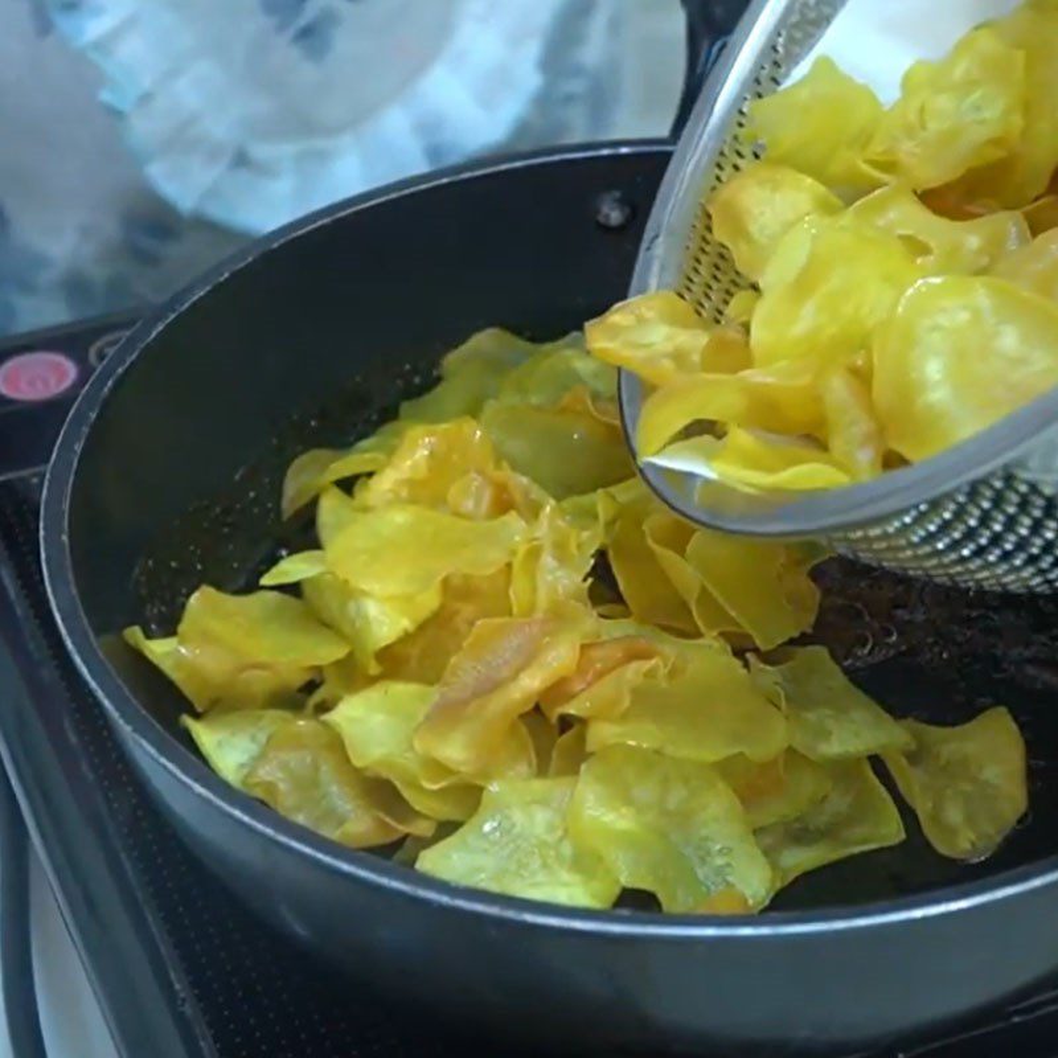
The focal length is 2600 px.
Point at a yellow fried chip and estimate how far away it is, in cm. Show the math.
Pixel: (241, 648)
Endpoints: (132, 646), (347, 646)
Apparent size = 347 − 132 = 215 px
Real size ≈ 5.0 cm
Depth = focal length × real size / apparent size = 2600 × 5.0 / 215 = 60.5 cm
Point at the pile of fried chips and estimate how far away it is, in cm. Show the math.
Pixel: (557, 668)
Endpoints: (200, 589), (1020, 813)
Apparent size = √((1020 − 200)² + (813 − 589)²) = 850 px
Real size ≈ 19.2 cm
Depth = focal length × real size / apparent size = 2600 × 19.2 / 850 = 58.7 cm
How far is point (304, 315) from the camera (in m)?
0.67
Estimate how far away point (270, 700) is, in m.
0.61
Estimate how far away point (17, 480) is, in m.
0.66
